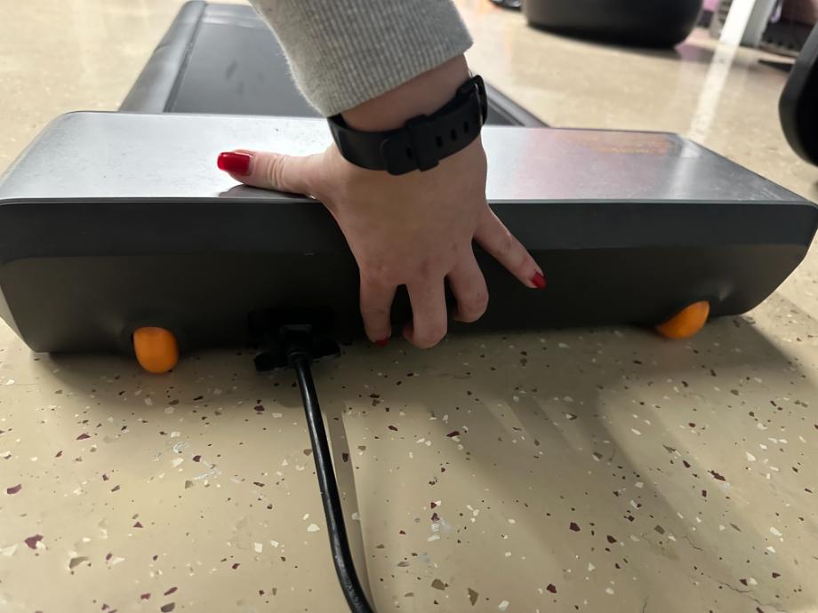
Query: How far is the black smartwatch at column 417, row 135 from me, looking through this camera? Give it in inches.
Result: I'd say 12.7 in.
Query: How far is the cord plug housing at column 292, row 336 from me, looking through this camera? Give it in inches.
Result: I'd say 15.5 in.
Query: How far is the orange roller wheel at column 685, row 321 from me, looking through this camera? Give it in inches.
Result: I'd say 18.1 in.
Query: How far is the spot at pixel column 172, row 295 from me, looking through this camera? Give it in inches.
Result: I'd say 14.9 in.
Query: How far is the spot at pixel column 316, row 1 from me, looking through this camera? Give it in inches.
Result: I'd say 11.9 in.
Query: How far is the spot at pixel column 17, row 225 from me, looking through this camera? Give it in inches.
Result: I'd say 13.7 in.
